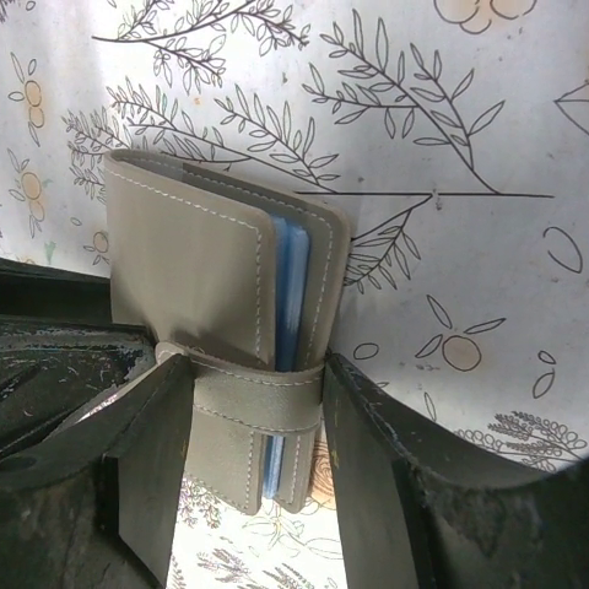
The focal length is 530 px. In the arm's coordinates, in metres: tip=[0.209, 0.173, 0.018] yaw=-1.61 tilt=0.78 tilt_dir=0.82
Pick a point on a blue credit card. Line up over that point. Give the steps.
Blue credit card: pixel (291, 236)
Where the gripper would land: (256, 365)
Offset right in the picture ≈ 0.011 m
Offset up in the picture ≈ 0.039 m
Picture right, in the arm's axes = (cos(yaw), sin(yaw)) = (cos(-1.61), sin(-1.61)) = (-0.039, -0.999)
Picture up, in the arm's axes = (-sin(yaw), cos(yaw)) = (0.999, -0.039)
Move = offset right · picture right + offset up · picture up = 0.011 · (-0.039, -0.999) + 0.039 · (0.999, -0.039) = (0.039, -0.013) m
New position = tip + move = (0.209, 0.173) + (0.039, -0.013) = (0.248, 0.160) m
Length of the move = √(0.039² + (-0.013)²) = 0.041 m
Already lined up (within 0.02 m)? 0.041 ≥ 0.02, so no
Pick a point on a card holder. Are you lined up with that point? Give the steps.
Card holder: pixel (190, 214)
Where the gripper would land: (256, 365)
Offset right in the picture ≈ -0.014 m
Offset up in the picture ≈ 0.043 m
Picture right, in the arm's axes = (cos(yaw), sin(yaw)) = (cos(-1.61), sin(-1.61)) = (-0.039, -0.999)
Picture up, in the arm's axes = (-sin(yaw), cos(yaw)) = (0.999, -0.039)
Move = offset right · picture right + offset up · picture up = -0.014 · (-0.039, -0.999) + 0.043 · (0.999, -0.039) = (0.044, 0.012) m
New position = tip + move = (0.209, 0.173) + (0.044, 0.012) = (0.253, 0.185) m
Length of the move = √(0.044² + 0.012²) = 0.046 m
Lined up (within 0.02 m)? 0.046 ≥ 0.02, so no
